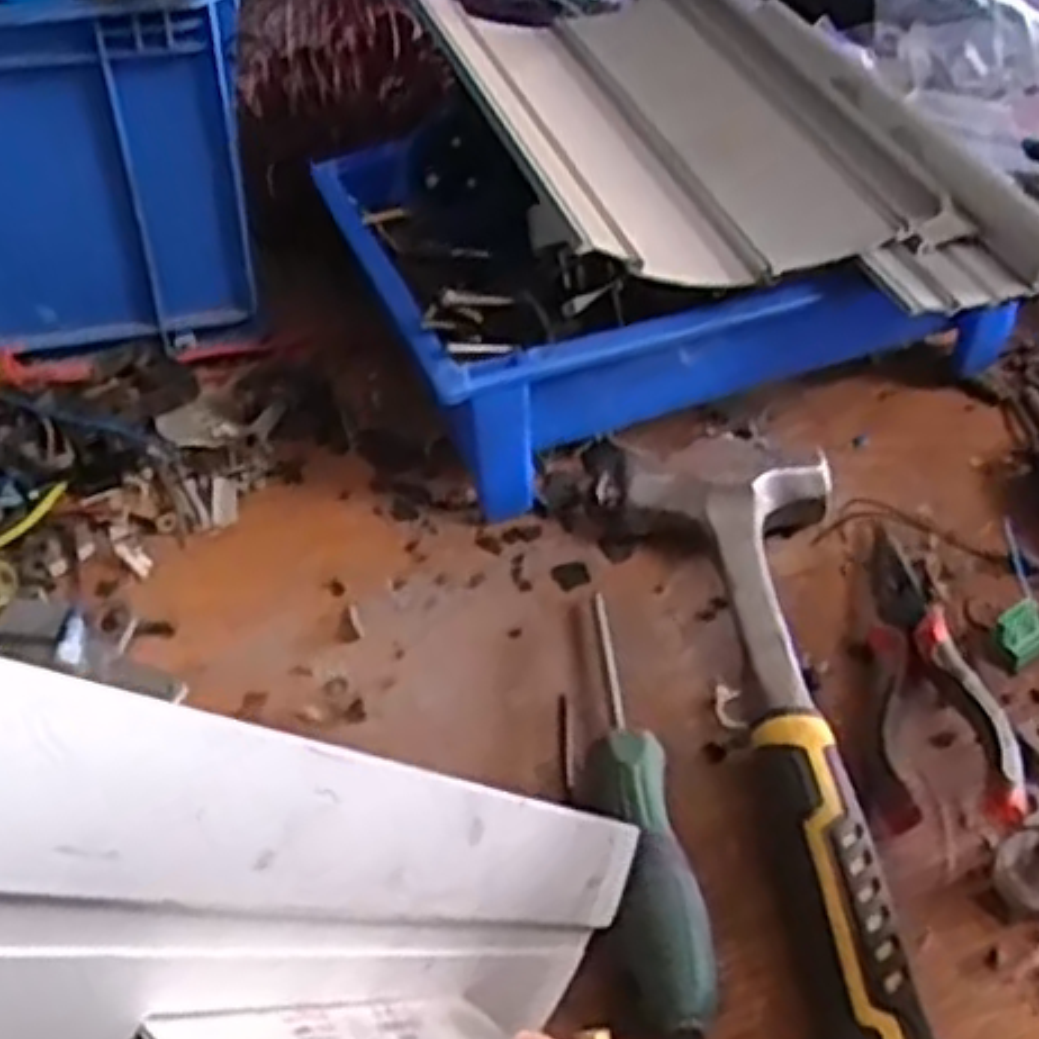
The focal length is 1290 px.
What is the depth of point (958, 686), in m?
0.51
